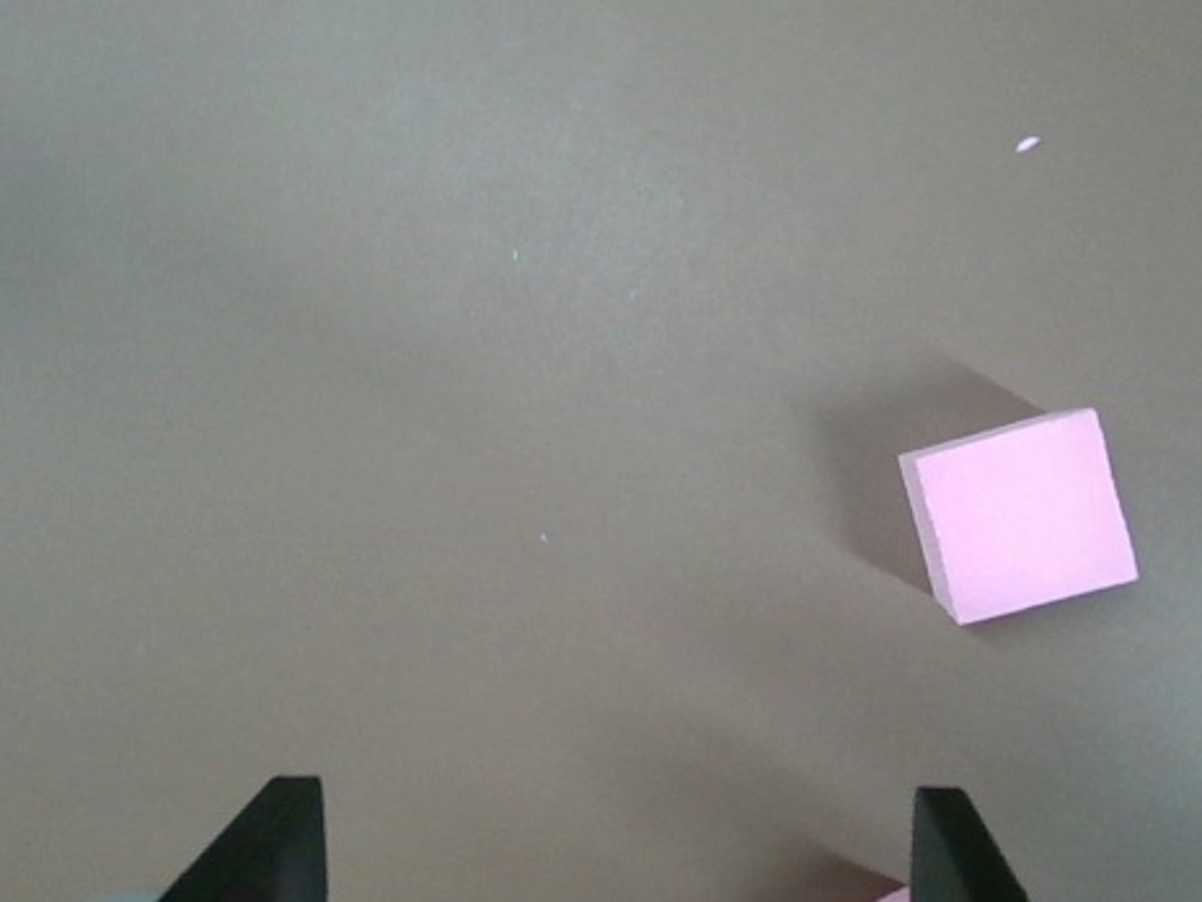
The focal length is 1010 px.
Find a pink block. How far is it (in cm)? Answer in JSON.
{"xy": [1022, 528], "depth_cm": 33.6}
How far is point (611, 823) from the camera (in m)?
0.413
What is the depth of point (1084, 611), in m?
0.394
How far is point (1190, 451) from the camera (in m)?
0.388
